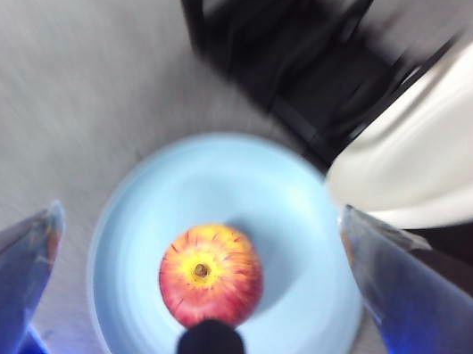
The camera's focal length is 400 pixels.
Determine if the blue plate near (143, 219) is positioned left of the end effector.
a: Yes b: No
Answer:
a
How much up or down, in end-effector terms, separates the jaws' aim from the blue plate near (143, 219)?
a: 11 centimeters down b: 11 centimeters up
Answer:
a
Tell me how to nudge the arm so it's aiming right at the apple near (209, 274).
a: 0 centimeters to the right / 10 centimeters down b: 0 centimeters to the right / 10 centimeters up
Answer:
a
I want to know how far the blue plate near (143, 219) is from the camera.
a: 19 centimeters b: 55 centimeters c: 33 centimeters
Answer:
c
how far ahead along the gripper direction is the apple near (209, 274)
a: 17 centimeters b: 4 centimeters c: 9 centimeters
Answer:
c
